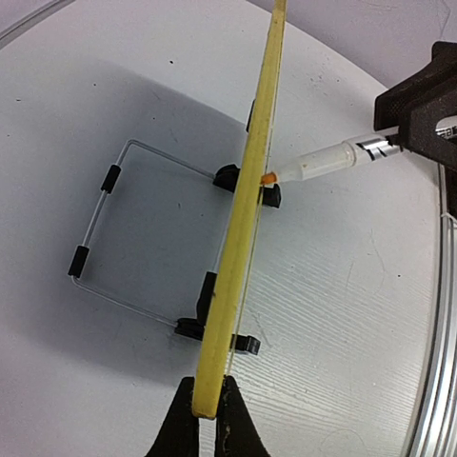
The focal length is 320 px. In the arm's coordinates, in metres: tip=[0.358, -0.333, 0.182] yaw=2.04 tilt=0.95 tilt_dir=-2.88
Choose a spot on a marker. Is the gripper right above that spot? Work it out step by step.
Marker: pixel (369, 148)
Spot straight below the gripper: (151, 378)
Error right in the picture ~ 0.045 m
Error up in the picture ~ 0.074 m
Picture right, in the arm's axes = (cos(yaw), sin(yaw)) = (cos(2.04), sin(2.04)) = (-0.452, 0.892)
Picture up, in the arm's axes = (-sin(yaw), cos(yaw)) = (-0.892, -0.452)
Move = error right * picture right + error up * picture up = 0.045 * (-0.452, 0.892) + 0.074 * (-0.892, -0.452) = (-0.086, 0.007) m
New position = tip + move = (0.358, -0.333) + (-0.086, 0.007) = (0.272, -0.326) m
Distance to move = sqrt((-0.086)**2 + 0.007**2) = 0.086 m
Lined up (within 0.02 m)? 0.086 >= 0.02, so no
